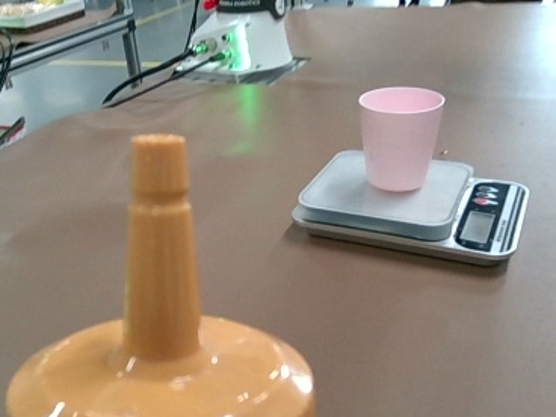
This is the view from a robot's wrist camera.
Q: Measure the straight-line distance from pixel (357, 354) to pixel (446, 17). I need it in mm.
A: It's about 1260 mm.
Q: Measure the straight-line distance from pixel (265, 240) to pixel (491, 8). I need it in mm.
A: It's about 1256 mm.
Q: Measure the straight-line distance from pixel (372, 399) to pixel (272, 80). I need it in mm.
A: It's about 785 mm.
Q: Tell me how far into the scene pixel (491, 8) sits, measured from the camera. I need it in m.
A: 1.564 m, roughly.
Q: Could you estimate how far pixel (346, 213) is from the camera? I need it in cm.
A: 55.0 cm from the camera.
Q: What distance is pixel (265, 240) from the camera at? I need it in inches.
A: Maybe 22.8 in.
